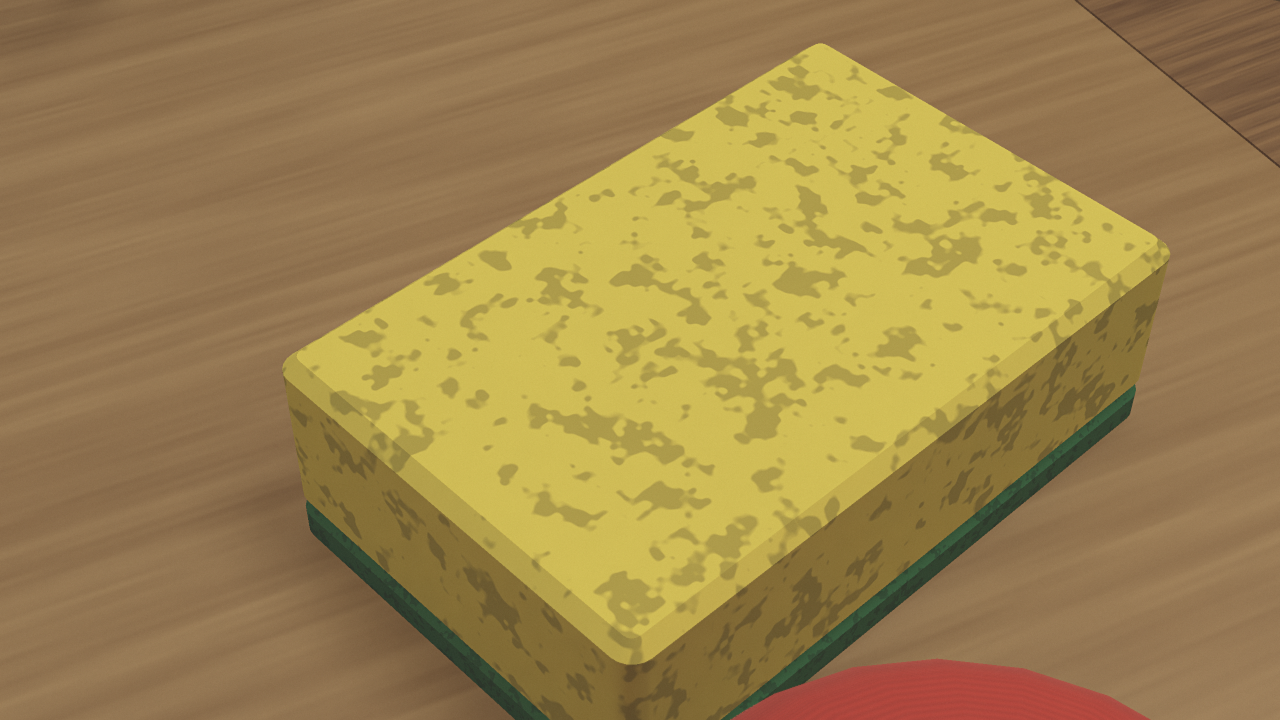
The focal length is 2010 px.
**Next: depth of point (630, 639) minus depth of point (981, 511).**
-49 millimetres.

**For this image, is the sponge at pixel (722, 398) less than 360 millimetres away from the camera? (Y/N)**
Y.

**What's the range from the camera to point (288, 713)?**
250 millimetres.

